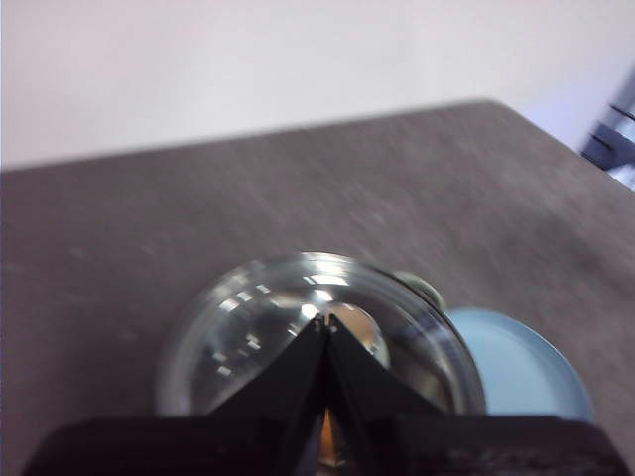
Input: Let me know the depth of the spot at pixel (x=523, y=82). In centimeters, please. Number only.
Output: 116.1
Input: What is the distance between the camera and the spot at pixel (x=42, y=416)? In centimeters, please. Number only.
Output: 41.8
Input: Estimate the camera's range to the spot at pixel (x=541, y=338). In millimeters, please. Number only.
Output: 548
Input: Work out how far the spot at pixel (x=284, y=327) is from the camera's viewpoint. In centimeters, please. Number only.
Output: 39.1
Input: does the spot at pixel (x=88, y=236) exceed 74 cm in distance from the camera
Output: no
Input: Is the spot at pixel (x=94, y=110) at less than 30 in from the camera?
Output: yes
